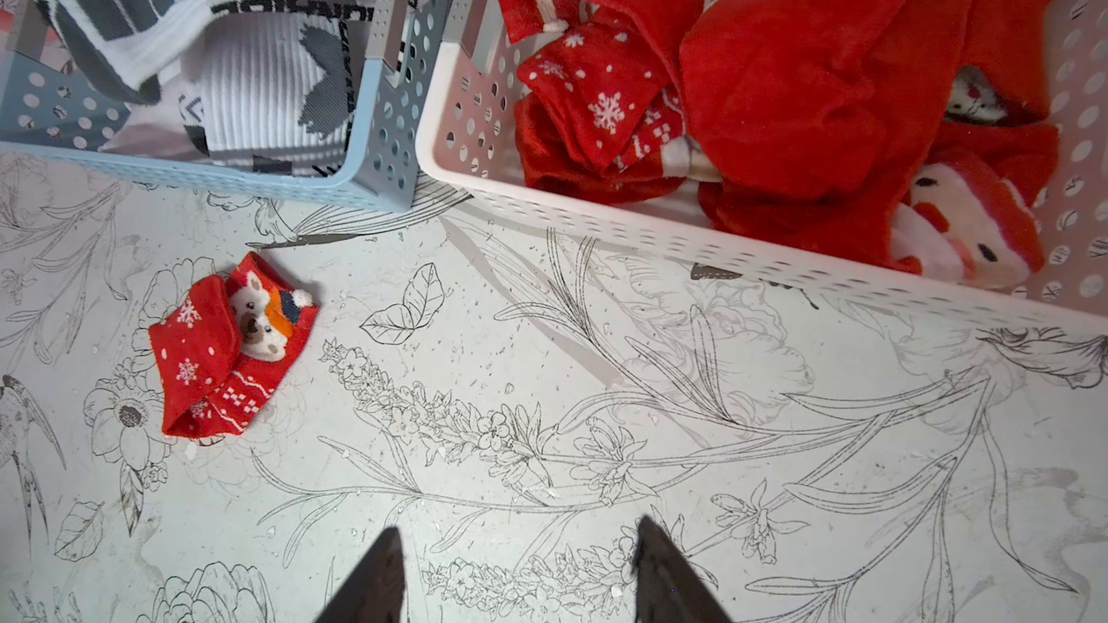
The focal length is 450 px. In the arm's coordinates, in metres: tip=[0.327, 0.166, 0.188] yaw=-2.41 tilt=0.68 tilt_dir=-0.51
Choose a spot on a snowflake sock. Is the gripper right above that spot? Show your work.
Snowflake sock: pixel (229, 345)
Where the gripper would land: (598, 444)
Offset right in the picture: about -0.242 m
Offset up in the picture: about 0.054 m
Picture right, in the arm's axes = (cos(yaw), sin(yaw)) = (cos(-2.41), sin(-2.41)) = (-0.744, -0.668)
Picture up, in the arm's axes = (-sin(yaw), cos(yaw)) = (0.668, -0.744)
Move = offset right * picture right + offset up * picture up = -0.242 * (-0.744, -0.668) + 0.054 * (0.668, -0.744) = (0.216, 0.121) m
Goal = tip + move = (0.327, 0.166) + (0.216, 0.121) = (0.543, 0.287) m
Distance to move = sqrt(0.216^2 + 0.121^2) = 0.248 m
Lined up (within 0.02 m)? 0.248 >= 0.02, so no
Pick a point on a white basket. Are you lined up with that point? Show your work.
White basket: pixel (470, 157)
Where the gripper would land: (598, 444)
Offset right in the picture: about -0.063 m
Offset up in the picture: about 0.150 m
Picture right, in the arm's axes = (cos(yaw), sin(yaw)) = (cos(-2.41), sin(-2.41)) = (-0.744, -0.668)
Picture up, in the arm's axes = (-sin(yaw), cos(yaw)) = (0.668, -0.744)
Move = offset right * picture right + offset up * picture up = -0.063 * (-0.744, -0.668) + 0.150 * (0.668, -0.744) = (0.147, -0.070) m
Goal = tip + move = (0.327, 0.166) + (0.147, -0.070) = (0.474, 0.096) m
Distance to move = sqrt(0.147^2 + (-0.070)^2) = 0.163 m
Lined up (within 0.02 m)? 0.163 >= 0.02, so no
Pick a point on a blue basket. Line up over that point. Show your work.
Blue basket: pixel (54, 118)
Where the gripper would land: (598, 444)
Offset right in the picture: about -0.381 m
Offset up in the picture: about 0.207 m
Picture right, in the arm's axes = (cos(yaw), sin(yaw)) = (cos(-2.41), sin(-2.41)) = (-0.744, -0.668)
Picture up, in the arm's axes = (-sin(yaw), cos(yaw)) = (0.668, -0.744)
Move = offset right * picture right + offset up * picture up = -0.381 * (-0.744, -0.668) + 0.207 * (0.668, -0.744) = (0.422, 0.101) m
Goal = tip + move = (0.327, 0.166) + (0.422, 0.101) = (0.749, 0.267) m
Distance to move = sqrt(0.422^2 + 0.101^2) = 0.434 m
Lined up to begin with (within 0.02 m)? 0.434 >= 0.02, so no
